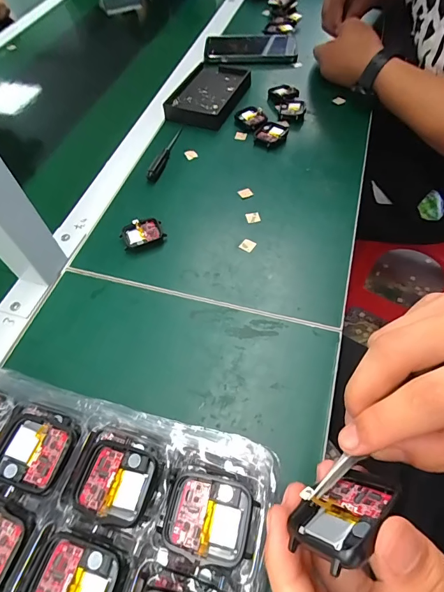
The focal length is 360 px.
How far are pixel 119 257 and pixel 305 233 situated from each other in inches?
8.30

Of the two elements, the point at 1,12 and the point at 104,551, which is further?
the point at 1,12

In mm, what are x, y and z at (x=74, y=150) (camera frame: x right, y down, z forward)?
(-603, -595, 1471)

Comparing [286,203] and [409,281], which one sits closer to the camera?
[286,203]

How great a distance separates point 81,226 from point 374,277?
113.4cm

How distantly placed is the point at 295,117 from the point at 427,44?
0.219 meters

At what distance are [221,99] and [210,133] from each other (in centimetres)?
6.5

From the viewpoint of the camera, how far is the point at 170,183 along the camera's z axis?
47.0 centimetres

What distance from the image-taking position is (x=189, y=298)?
37.0 centimetres

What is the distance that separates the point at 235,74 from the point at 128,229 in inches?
13.49

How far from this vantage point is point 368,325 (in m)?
1.178

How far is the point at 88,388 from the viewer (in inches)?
12.52

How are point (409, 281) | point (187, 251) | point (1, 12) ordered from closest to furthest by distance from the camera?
point (187, 251)
point (1, 12)
point (409, 281)

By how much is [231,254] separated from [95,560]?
0.955 feet

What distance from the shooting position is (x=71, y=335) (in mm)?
352

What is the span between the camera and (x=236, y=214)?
0.433 m

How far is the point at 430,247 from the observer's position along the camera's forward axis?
826 mm

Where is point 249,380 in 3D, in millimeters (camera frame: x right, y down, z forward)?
(24, 75, 319)

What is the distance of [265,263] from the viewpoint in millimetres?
388

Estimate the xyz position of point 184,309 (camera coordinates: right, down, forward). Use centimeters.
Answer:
(-3.7, 1.3, 36.0)

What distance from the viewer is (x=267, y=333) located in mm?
342

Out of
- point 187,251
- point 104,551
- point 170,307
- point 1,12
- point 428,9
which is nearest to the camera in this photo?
point 104,551
